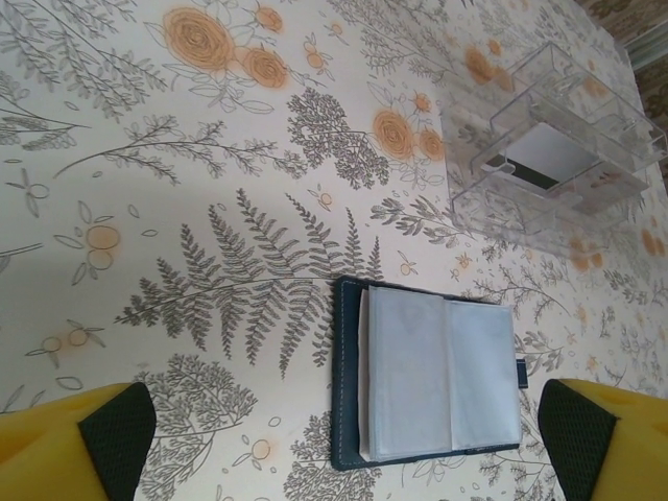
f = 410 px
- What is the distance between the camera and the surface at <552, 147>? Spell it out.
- Thirty-one centimetres
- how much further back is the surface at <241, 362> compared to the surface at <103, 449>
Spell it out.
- Twelve centimetres
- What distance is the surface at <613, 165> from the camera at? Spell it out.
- Thirty-three centimetres
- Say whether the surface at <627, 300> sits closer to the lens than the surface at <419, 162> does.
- No
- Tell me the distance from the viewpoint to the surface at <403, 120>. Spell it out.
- Thirty-two centimetres
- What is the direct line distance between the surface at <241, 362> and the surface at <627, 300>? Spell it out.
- Forty-seven centimetres
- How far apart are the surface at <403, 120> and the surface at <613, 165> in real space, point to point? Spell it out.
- Eighteen centimetres
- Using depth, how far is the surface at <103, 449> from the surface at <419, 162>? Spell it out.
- Twenty-eight centimetres
